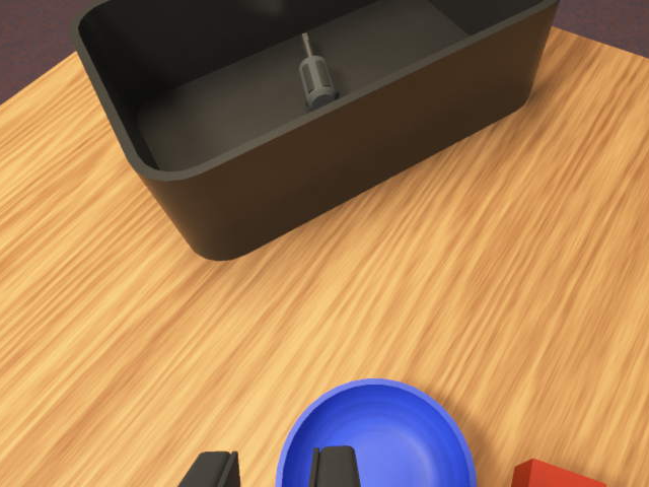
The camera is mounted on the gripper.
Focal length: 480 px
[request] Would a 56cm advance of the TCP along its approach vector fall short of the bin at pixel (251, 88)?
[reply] no
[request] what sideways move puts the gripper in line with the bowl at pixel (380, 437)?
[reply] right 3.5cm
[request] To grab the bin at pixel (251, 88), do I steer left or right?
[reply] left
